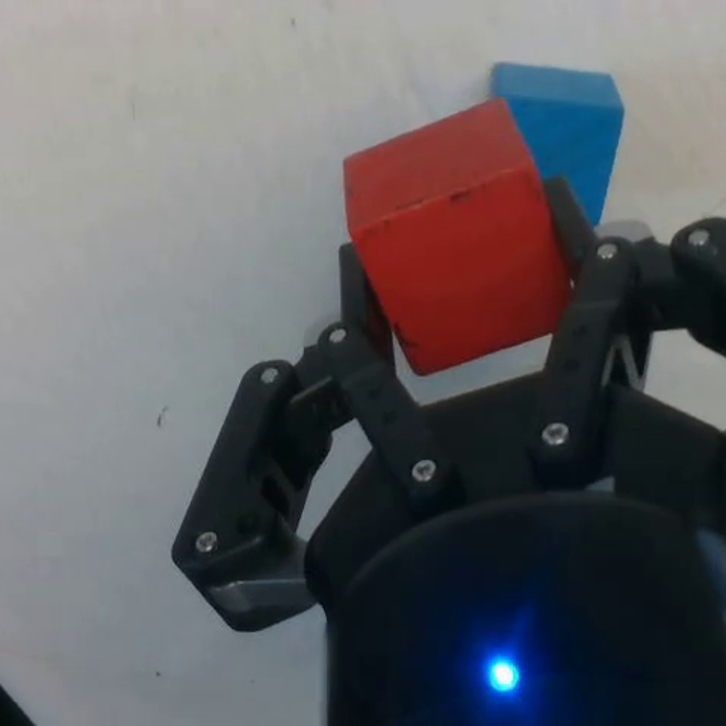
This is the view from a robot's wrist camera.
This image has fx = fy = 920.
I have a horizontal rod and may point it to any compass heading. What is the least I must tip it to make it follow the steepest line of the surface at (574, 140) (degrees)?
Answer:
3
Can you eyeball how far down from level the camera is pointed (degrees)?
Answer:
58
